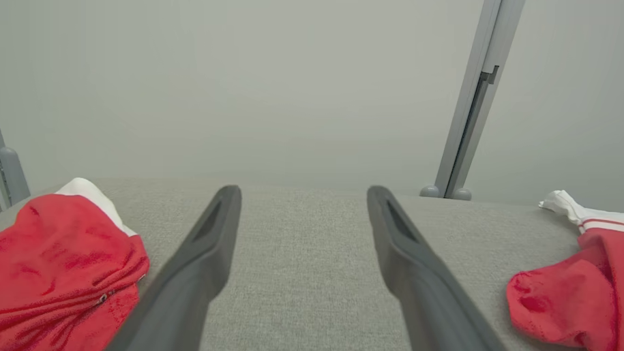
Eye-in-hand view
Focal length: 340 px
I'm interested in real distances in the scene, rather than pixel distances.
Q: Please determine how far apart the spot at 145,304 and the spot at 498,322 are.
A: 25.6 cm
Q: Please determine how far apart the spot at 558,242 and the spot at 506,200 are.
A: 42.7 cm
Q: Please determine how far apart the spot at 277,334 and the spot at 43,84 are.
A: 74.5 cm
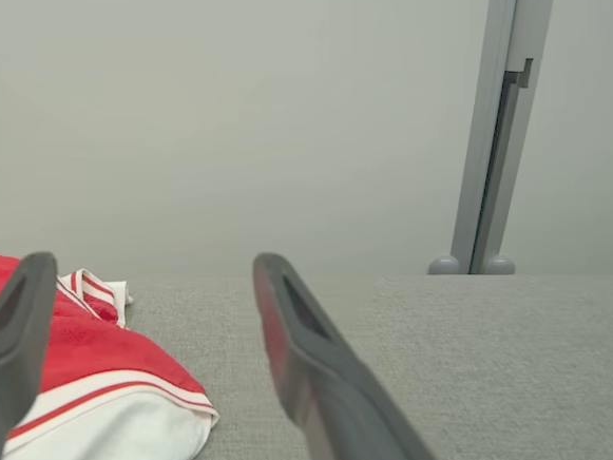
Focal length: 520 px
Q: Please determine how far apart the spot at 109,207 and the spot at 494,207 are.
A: 52.4 cm
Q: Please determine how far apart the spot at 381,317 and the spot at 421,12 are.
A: 41.2 cm
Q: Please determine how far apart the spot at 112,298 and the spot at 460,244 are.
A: 54.4 cm
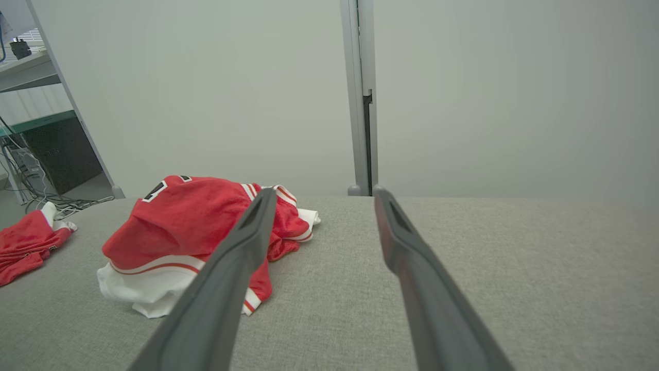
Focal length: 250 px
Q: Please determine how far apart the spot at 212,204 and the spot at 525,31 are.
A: 63.9 cm
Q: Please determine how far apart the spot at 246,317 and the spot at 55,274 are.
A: 30.6 cm
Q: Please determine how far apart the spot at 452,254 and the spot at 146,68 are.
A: 89.8 cm
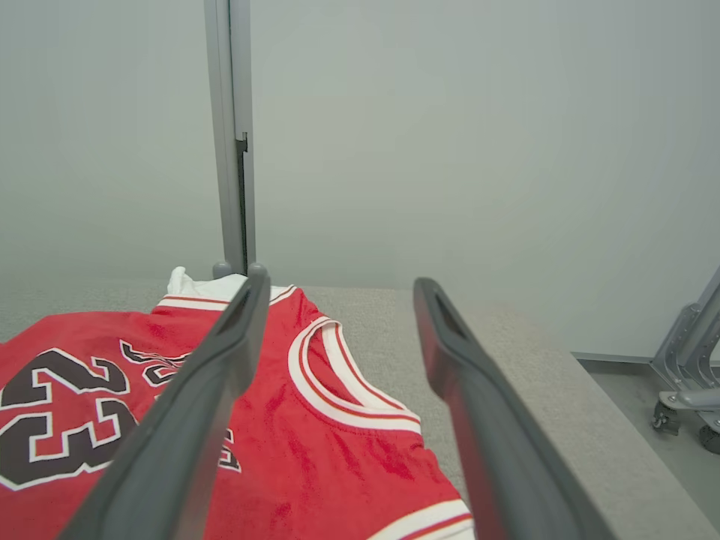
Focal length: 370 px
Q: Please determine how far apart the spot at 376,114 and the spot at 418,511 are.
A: 56.9 cm
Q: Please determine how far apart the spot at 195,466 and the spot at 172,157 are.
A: 68.2 cm
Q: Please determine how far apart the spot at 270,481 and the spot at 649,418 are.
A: 86.8 cm
